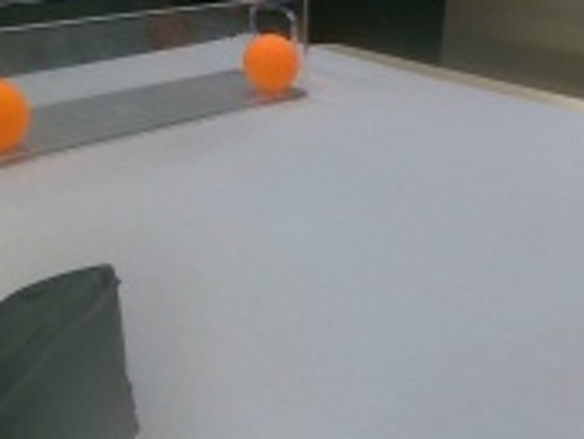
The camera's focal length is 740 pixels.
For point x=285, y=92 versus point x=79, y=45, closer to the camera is point x=79, y=45.
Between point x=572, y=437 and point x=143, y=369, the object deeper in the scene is point x=143, y=369.
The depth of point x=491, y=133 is 46 cm.
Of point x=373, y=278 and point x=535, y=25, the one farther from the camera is point x=535, y=25.
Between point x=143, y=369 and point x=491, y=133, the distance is 29 cm.
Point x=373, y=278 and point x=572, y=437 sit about 11 cm from each other.
